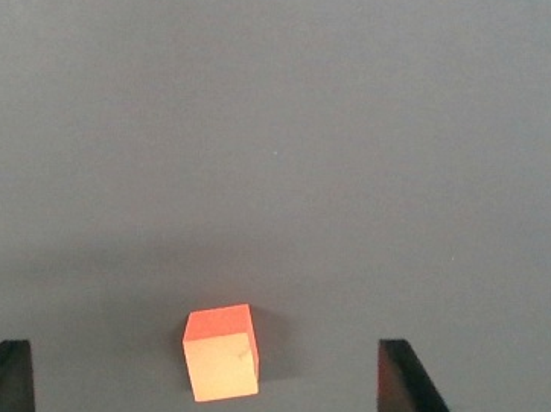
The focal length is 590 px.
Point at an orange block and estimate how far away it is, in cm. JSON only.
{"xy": [219, 336], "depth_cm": 53.5}
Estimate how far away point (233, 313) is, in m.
0.577
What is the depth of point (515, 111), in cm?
54.5
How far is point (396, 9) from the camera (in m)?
0.534
